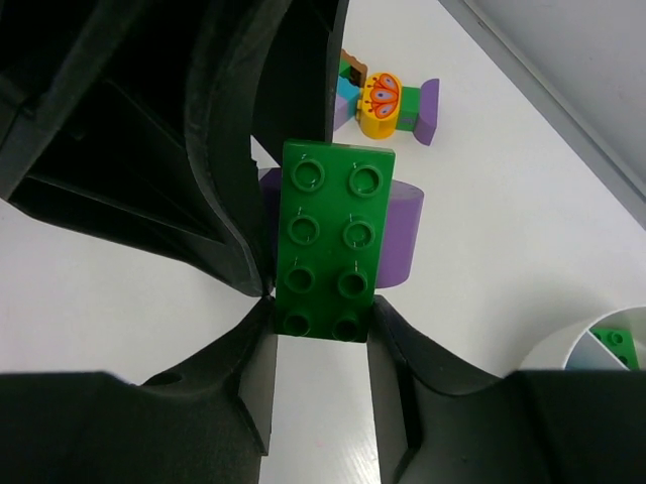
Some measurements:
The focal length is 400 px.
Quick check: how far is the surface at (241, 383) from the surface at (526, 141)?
roughly 43.4 cm

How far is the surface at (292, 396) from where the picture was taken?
roughly 32.3 cm

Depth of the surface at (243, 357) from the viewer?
roughly 8.8 cm

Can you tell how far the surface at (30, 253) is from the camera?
roughly 37.2 cm

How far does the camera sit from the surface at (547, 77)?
roughly 47.5 cm

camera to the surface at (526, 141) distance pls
roughly 41.9 cm

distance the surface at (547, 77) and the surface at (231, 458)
roughly 55.0 cm

